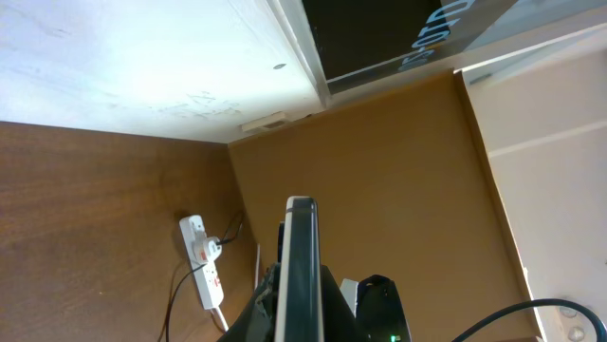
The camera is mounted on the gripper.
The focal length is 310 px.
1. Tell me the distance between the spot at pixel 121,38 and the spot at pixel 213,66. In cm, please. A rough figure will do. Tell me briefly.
About 12 centimeters, straight-line.
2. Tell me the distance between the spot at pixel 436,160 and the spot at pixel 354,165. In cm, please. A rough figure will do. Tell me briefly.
About 26 centimeters, straight-line.
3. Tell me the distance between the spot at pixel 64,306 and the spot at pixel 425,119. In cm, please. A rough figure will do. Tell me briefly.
About 96 centimeters, straight-line.
